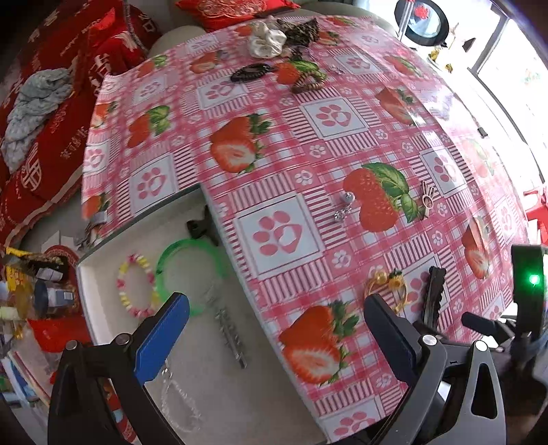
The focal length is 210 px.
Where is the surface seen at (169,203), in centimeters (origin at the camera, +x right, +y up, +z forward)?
(-10.7, 3.1, 19.1)

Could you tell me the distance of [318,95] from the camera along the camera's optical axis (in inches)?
9.85

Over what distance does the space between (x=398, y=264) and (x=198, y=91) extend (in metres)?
0.37

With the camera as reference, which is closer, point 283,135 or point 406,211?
point 406,211

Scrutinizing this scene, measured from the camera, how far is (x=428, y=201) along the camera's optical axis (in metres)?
0.21

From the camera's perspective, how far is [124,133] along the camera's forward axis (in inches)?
10.24

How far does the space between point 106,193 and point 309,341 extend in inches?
13.29

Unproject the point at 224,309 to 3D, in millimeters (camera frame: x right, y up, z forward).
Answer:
(-50, -72, 189)

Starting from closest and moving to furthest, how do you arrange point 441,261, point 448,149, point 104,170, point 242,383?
1. point 242,383
2. point 441,261
3. point 448,149
4. point 104,170

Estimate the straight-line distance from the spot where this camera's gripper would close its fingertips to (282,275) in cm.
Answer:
7.0

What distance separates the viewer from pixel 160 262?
19.3 cm

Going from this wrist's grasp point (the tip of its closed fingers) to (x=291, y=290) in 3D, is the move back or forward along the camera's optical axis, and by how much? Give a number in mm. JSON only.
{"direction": "forward", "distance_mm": 66}

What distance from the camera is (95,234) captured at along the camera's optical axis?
0.22m

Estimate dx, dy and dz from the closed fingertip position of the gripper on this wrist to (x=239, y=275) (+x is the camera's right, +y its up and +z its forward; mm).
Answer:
(-34, -4, 62)

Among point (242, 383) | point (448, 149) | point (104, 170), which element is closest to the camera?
point (242, 383)

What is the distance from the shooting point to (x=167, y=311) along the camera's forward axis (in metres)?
0.09

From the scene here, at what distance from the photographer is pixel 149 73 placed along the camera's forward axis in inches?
11.90

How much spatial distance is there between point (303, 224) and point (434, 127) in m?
0.28

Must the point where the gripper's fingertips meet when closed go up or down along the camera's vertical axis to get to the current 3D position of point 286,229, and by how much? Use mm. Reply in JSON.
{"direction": "up", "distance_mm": 39}

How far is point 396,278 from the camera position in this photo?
0.18 m

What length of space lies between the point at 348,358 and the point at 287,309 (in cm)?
8.4

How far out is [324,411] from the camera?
164 millimetres

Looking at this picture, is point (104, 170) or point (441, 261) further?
point (104, 170)

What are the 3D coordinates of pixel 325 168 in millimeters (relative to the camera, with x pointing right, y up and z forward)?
(55, 72, 223)

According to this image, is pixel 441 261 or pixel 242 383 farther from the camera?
pixel 441 261

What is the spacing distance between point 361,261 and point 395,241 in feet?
0.15

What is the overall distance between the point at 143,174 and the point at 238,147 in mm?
135
